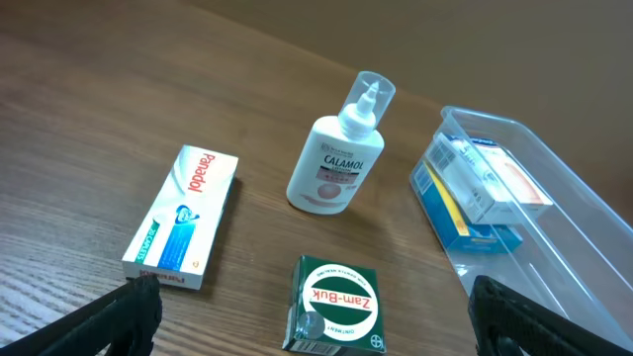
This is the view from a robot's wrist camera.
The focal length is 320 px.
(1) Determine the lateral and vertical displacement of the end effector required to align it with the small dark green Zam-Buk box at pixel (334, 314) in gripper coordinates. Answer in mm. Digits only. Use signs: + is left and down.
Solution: -13, +107
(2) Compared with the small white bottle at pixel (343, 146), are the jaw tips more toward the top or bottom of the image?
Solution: bottom
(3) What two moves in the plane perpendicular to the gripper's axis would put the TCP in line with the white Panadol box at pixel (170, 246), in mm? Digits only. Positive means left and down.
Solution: +98, +64
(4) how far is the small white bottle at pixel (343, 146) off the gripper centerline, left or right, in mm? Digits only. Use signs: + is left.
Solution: -21
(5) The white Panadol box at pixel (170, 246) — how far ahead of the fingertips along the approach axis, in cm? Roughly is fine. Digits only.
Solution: 10
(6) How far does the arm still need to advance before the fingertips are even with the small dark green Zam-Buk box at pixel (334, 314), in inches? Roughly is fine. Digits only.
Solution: 3
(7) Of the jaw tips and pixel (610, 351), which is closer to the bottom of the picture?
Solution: pixel (610, 351)
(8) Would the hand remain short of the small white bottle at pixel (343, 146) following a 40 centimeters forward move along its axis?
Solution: no
